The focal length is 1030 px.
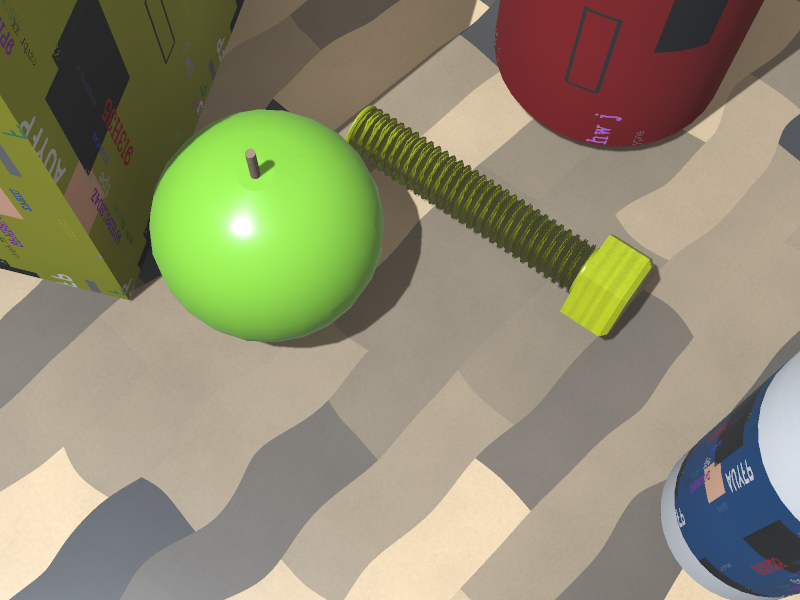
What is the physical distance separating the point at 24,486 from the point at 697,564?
17.8cm

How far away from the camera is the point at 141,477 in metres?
0.28

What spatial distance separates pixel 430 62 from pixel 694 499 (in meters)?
0.16

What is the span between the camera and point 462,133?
1.049ft

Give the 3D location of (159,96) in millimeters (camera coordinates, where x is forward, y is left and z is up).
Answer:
(282, 66, 56)

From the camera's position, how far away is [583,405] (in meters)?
0.29

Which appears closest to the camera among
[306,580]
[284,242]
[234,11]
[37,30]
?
[37,30]

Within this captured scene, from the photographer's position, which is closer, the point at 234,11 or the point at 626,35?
the point at 626,35

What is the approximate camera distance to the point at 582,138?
310 millimetres

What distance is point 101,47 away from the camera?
238 millimetres

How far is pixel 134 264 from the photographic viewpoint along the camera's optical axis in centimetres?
29.4

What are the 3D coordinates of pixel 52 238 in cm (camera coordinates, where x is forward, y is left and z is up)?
(26.5, 8.9, 1.6)

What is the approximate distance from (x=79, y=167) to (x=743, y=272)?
188mm

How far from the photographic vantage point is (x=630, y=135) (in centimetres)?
30.6

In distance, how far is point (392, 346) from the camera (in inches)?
11.55

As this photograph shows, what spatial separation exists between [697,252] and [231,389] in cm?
14.2

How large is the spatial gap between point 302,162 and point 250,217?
1.9cm

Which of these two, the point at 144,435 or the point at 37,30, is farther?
the point at 144,435

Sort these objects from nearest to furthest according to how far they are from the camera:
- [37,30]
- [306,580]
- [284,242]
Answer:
[37,30] < [284,242] < [306,580]

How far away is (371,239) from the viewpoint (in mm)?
264

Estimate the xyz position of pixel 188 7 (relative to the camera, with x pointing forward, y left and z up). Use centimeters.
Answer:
(28.7, 5.9, 8.2)

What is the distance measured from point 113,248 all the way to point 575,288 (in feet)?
0.41
